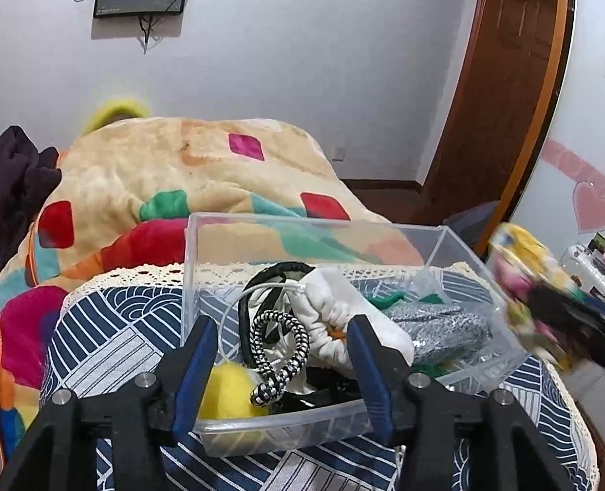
**Question:** Where along the depth axis is the point at <183, 43>, counting from the camera?
A) 35 centimetres
B) 60 centimetres
C) 103 centimetres
D) 177 centimetres
**Answer:** C

**Question:** What is the distance between the point at <455, 143> and the point at <455, 396>, measured point to point?
A) 227 centimetres
B) 152 centimetres
**Answer:** A

**Question:** Checking: how far is the point at <384, 13> from my camera right now?
A) 130 centimetres
B) 56 centimetres
C) 85 centimetres
**Answer:** A

**Question:** Measure the point at <384, 13> to the point at <263, 359>, straight line.
A) 488 centimetres
B) 786 centimetres
C) 303 centimetres
D) 188 centimetres
**Answer:** D

